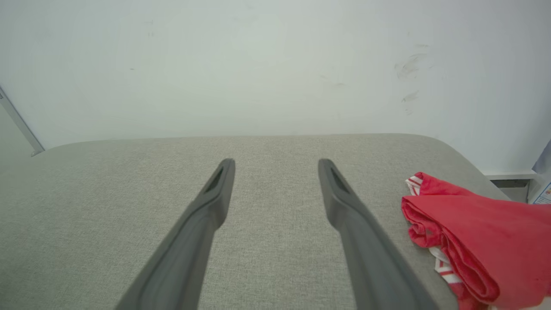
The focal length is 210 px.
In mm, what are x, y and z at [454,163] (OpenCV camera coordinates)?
(333, 21, 378)

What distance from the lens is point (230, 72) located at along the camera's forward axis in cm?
63.5

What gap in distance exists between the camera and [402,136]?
47.9 centimetres

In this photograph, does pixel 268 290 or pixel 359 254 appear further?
pixel 268 290

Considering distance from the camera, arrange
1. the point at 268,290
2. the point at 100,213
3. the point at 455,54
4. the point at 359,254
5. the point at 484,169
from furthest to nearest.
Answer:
the point at 484,169
the point at 455,54
the point at 100,213
the point at 268,290
the point at 359,254

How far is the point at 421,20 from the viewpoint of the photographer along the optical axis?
0.51m

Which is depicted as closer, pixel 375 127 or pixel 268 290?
pixel 268 290

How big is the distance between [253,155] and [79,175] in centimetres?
36.7

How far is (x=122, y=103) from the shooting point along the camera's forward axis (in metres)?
0.73

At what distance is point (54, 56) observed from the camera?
0.67 meters

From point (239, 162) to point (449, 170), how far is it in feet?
1.24

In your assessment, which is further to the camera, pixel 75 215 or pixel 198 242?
pixel 75 215

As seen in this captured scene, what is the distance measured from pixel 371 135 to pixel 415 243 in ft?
0.92

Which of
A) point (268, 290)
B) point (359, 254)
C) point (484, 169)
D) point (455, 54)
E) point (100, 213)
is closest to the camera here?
point (359, 254)

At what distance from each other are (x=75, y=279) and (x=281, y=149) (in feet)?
1.21

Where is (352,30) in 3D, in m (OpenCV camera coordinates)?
(0.205, -0.320, 0.545)

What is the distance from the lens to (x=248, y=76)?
2.083 ft

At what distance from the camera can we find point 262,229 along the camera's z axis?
275mm

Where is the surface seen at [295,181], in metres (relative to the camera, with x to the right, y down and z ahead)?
(0.034, 0.048, 0.352)

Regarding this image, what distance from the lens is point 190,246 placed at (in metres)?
0.07

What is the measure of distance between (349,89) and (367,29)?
159 millimetres

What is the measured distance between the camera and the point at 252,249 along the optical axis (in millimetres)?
254

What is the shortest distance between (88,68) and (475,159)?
134.0cm
